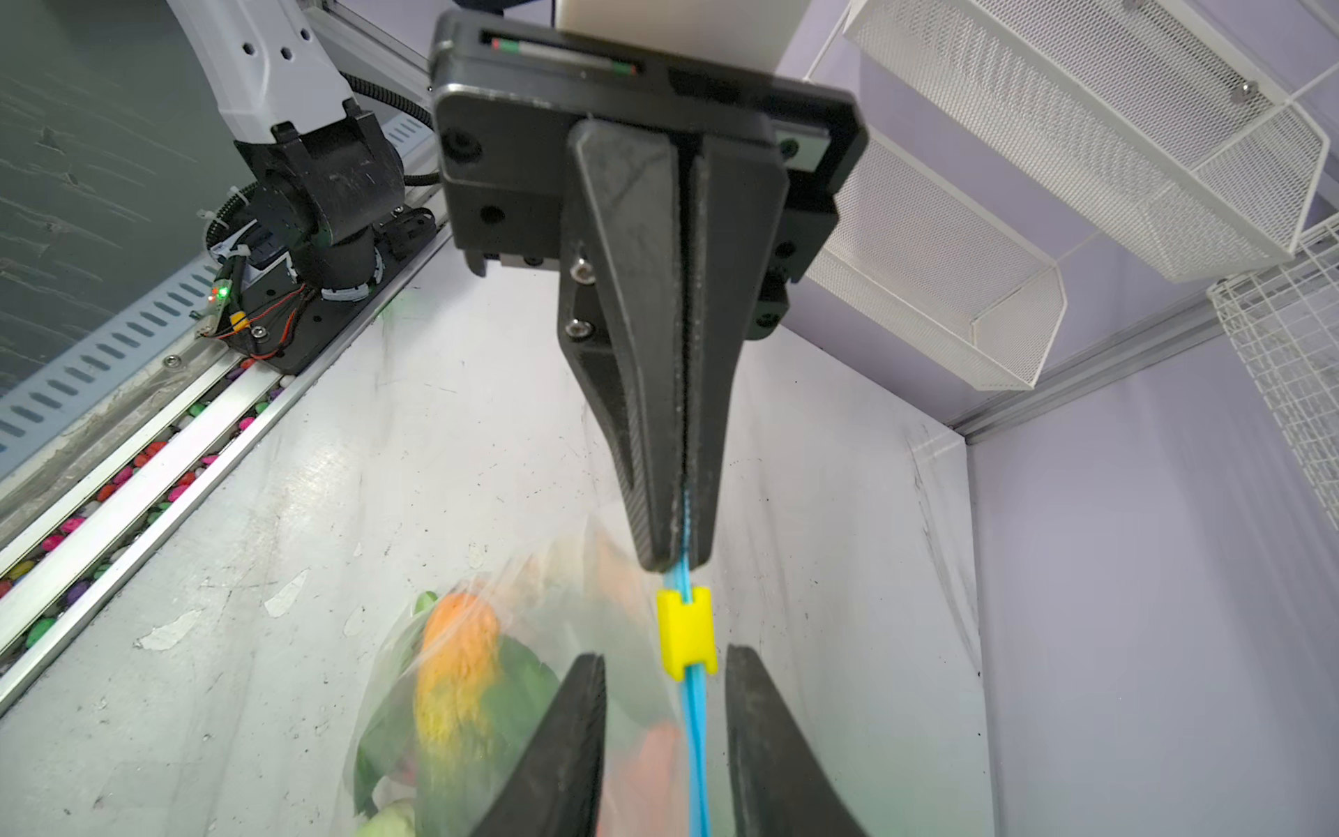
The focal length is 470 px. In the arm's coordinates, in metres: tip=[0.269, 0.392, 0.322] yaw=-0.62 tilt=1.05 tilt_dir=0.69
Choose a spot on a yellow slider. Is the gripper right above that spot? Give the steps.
Yellow slider: at (685, 632)
Where the gripper would land: (656, 672)
Offset right in the image ≈ 0.001 m
Offset up in the image ≈ 0.006 m
Image right, in the arm's axes = (cos(yaw), sin(yaw)) = (cos(-0.62), sin(-0.62)) = (0.814, -0.581)
Image up, in the arm's axes = (-sin(yaw), cos(yaw)) = (0.581, 0.814)
Move = offset right × image right + offset up × image up = 0.001 × (0.814, -0.581) + 0.006 × (0.581, 0.814) = (0.004, 0.004) m
Target = tip + move = (0.269, 0.392) + (0.004, 0.004) = (0.273, 0.396) m
Distance to move = √(0.004² + 0.004²) = 0.006 m
Lined up (within 0.02 m)? 0.006 < 0.02, so yes
